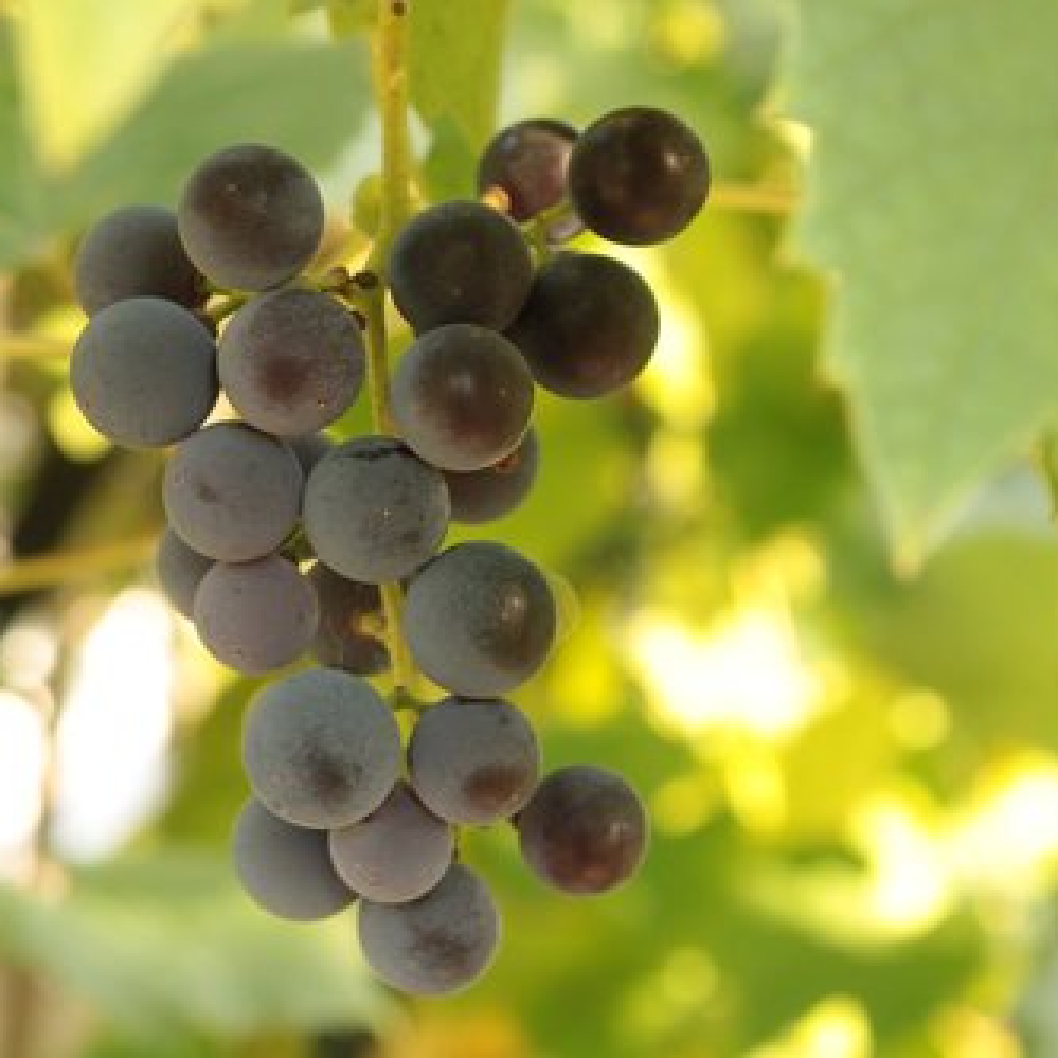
Q: What would you say the width of the grape seen at (319, 748) is?
A: About 15 millimeters across.
Q: How far do you reckon the grape seen at (319, 748) is from the green leaf seen at (185, 951)?
A: 367 millimeters or so.
Q: Check the length of the grape cluster seen at (386, 503).
A: 81 millimeters, roughly.
Q: Depth to the grape cluster seen at (386, 503), please.
A: The grape cluster seen at (386, 503) sits about 338 millimeters away.
